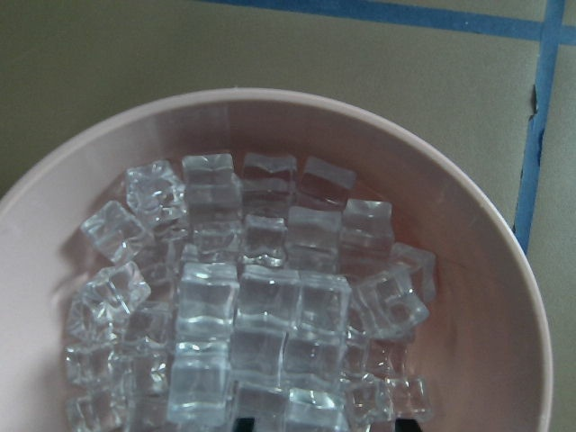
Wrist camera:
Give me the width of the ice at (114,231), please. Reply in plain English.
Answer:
roughly 2.0cm
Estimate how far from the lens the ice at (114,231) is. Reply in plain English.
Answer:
17.1cm.
